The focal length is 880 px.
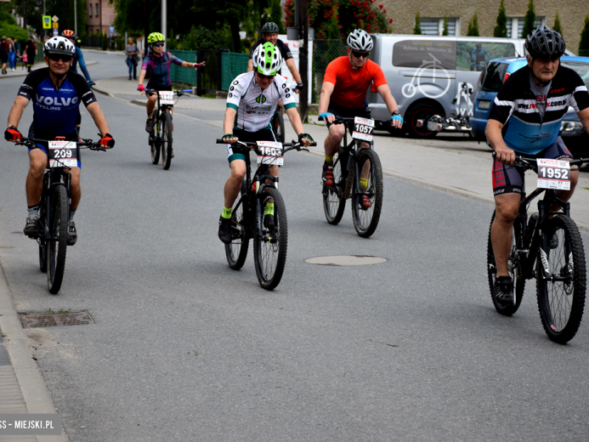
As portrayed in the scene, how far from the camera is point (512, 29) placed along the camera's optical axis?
105ft

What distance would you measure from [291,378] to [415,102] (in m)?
14.7

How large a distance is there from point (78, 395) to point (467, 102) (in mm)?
15426

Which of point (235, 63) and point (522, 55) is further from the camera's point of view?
point (235, 63)

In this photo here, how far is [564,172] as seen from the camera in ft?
17.1

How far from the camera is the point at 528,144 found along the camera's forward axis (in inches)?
225

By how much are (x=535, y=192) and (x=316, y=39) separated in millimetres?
20056

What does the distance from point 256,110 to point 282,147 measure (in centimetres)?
67

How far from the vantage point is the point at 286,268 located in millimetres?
7488

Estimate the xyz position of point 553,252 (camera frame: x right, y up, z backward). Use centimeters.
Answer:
(159, -20, -539)

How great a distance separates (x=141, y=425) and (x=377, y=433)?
109 centimetres

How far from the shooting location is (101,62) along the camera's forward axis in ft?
225

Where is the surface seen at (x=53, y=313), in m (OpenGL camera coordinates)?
(-1.65, -0.63, -5.96)

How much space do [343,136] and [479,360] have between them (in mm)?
4358

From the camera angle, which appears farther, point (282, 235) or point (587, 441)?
point (282, 235)

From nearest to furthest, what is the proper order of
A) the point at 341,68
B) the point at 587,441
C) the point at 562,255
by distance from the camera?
the point at 587,441 → the point at 562,255 → the point at 341,68

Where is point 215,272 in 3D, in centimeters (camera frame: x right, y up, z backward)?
(-66, -43, -731)

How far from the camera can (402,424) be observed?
409cm

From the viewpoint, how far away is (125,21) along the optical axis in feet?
143

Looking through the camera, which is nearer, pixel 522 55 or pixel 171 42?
pixel 522 55

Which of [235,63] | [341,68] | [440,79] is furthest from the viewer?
[235,63]

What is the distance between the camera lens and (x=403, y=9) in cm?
3144

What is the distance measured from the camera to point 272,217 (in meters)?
6.57
